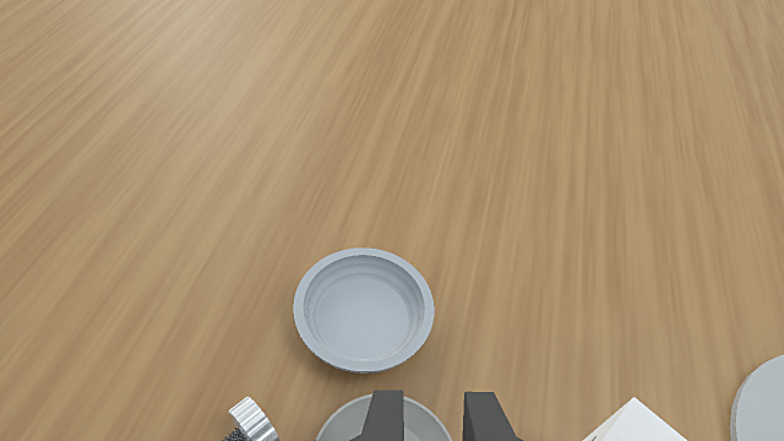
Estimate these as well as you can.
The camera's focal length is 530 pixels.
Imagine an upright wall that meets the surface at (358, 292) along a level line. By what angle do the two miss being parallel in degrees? 90 deg
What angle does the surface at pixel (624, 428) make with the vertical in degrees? 90 deg
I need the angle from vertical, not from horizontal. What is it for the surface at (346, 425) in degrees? 50 deg
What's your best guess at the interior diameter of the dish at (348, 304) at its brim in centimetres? 5 cm
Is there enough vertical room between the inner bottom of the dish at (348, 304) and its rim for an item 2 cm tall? no
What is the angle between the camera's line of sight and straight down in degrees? 40 deg
